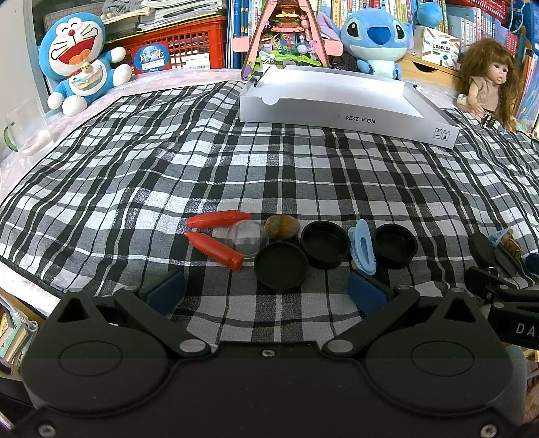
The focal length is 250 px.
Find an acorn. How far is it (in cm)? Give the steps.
Pixel: (282, 226)
Edge pixels: (264, 228), (300, 226)
Span in pixels = sqrt((300 - 264)^2 + (228 - 226)^2) = 36 px
Real span ≈ 2.5 cm
Depth = focal length * real span / span in pixels = 250 * 2.5 / 36 = 17.4 cm
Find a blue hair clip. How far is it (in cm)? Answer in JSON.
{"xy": [362, 247], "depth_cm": 16.0}
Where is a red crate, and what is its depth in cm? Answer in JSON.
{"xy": [182, 47], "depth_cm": 48.5}
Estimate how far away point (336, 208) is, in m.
0.198
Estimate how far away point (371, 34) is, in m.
0.366
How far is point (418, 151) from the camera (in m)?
0.261
